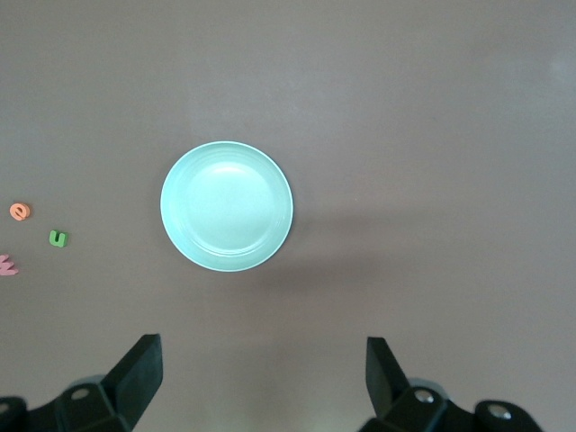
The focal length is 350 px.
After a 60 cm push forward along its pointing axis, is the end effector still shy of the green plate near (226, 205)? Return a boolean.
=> false
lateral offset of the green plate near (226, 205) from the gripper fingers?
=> Maybe 8.5 cm to the left.
